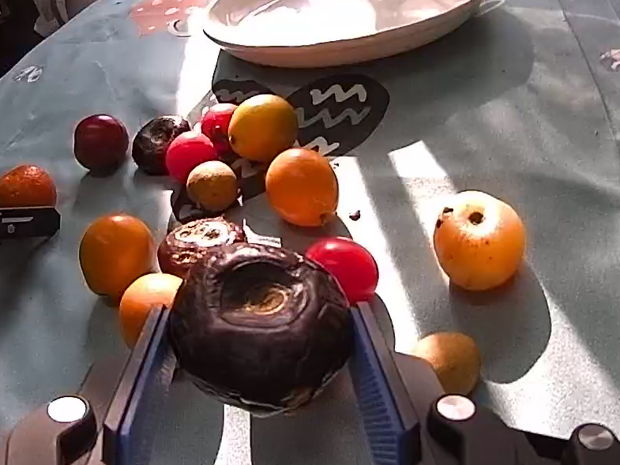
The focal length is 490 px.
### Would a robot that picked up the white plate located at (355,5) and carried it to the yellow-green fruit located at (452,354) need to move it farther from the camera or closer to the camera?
Closer

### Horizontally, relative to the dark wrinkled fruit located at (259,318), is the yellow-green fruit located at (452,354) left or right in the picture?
Right

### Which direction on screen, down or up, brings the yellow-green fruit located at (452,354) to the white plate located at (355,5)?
Up

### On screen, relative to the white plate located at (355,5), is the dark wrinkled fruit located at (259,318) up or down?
Down

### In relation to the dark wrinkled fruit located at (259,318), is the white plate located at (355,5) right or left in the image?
Right

